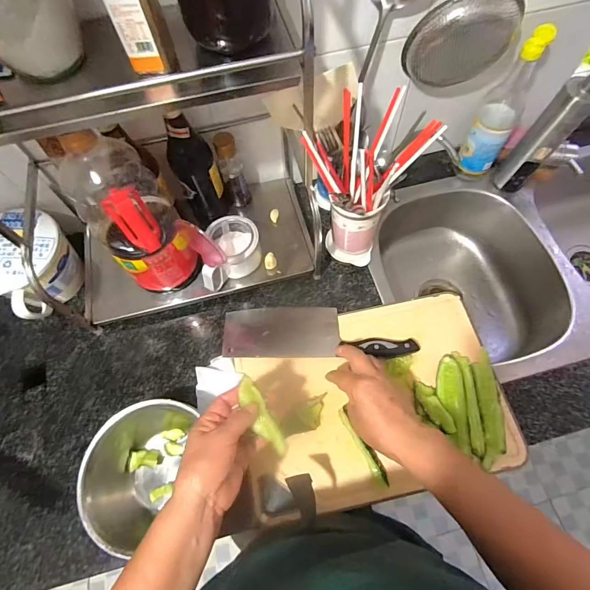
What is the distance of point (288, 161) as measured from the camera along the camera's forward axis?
2.212 feet

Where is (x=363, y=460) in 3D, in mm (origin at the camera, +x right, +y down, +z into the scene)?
(97, 236, 510)

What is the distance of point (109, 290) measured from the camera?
78.0cm

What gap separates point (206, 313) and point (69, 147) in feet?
1.055

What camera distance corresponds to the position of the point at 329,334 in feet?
1.937

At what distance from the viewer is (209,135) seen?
1.850 feet

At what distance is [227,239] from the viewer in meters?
0.602

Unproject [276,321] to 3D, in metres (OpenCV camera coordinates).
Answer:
(-0.031, 0.045, 0.613)

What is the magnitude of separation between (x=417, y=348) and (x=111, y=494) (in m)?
0.478

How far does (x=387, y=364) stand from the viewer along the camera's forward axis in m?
0.557

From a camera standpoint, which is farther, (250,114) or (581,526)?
(581,526)

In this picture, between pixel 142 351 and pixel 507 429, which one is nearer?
pixel 507 429

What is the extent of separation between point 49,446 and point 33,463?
0.030 m

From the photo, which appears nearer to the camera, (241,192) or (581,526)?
(241,192)

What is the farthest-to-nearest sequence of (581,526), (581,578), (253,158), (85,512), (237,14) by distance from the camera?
(581,526), (253,158), (85,512), (237,14), (581,578)

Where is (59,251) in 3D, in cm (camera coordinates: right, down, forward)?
(-38.2, -7.0, 57.9)

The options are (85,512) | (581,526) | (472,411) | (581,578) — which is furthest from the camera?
(581,526)

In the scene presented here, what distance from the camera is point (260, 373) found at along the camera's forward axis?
57.3 centimetres

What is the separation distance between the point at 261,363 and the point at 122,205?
0.305 m

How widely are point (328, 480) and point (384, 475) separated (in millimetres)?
79

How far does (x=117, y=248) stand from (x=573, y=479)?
1.563 meters

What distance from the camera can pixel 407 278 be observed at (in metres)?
0.812

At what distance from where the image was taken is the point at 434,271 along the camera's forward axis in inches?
32.25
